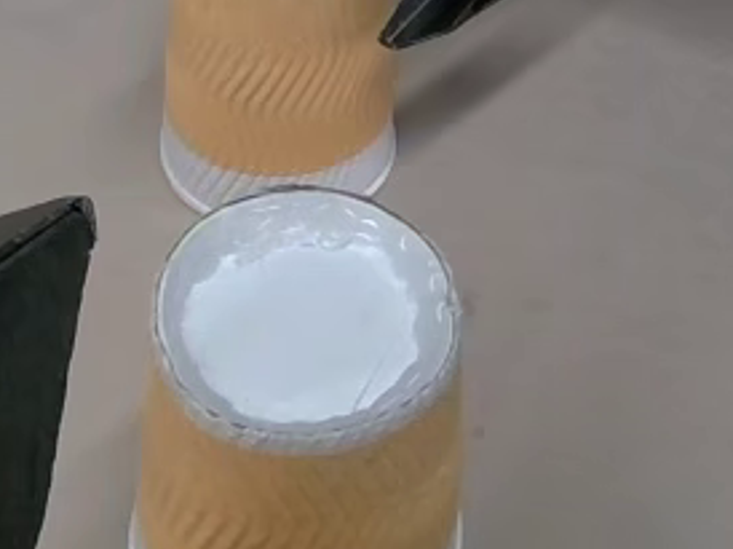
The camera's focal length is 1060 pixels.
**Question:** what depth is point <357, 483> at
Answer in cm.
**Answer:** About 18.0 centimeters.

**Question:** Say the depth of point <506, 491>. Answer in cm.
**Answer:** About 25.0 centimeters.

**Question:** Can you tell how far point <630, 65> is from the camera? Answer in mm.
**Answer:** About 348 millimeters.

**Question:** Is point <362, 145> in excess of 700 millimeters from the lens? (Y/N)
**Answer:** N.

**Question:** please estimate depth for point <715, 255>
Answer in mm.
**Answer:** About 299 millimeters.

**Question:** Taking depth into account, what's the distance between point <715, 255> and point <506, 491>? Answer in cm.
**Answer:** About 9.9 centimeters.

